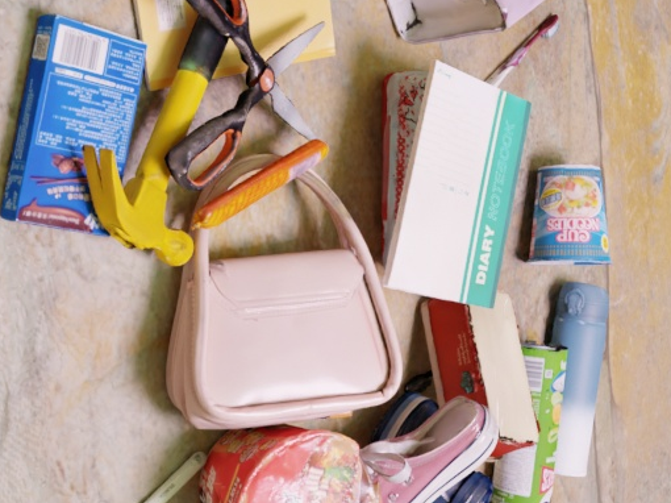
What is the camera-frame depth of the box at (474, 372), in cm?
121.8
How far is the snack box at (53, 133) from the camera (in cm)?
92.6
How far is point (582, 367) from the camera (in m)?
1.362
